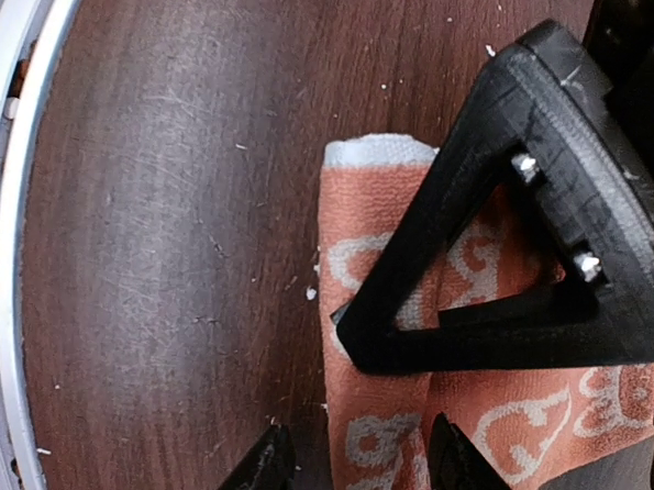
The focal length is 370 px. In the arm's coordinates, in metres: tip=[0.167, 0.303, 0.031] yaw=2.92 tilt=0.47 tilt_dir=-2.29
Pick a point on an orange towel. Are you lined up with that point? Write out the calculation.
Orange towel: pixel (539, 424)
Going straight down, the gripper lands at: (363, 443)
Error right in the picture ≈ 0.064 m
Error up in the picture ≈ -0.009 m (measured parallel to the ground, though from here the point appears above the landing spot)
Picture right, in the arm's axes = (cos(yaw), sin(yaw)) = (cos(2.92), sin(2.92)) = (-0.976, 0.220)
Picture up, in the arm's axes = (-sin(yaw), cos(yaw)) = (-0.220, -0.976)
Move = error right × picture right + error up × picture up = 0.064 × (-0.976, 0.220) + (-0.009) × (-0.220, -0.976) = (-0.060, 0.023) m
New position = tip + move = (0.167, 0.303) + (-0.060, 0.023) = (0.107, 0.326) m
Length of the move = √((-0.060)² + 0.023²) = 0.064 m
Lined up (within 0.02 m)? 0.064 ≥ 0.02, so no
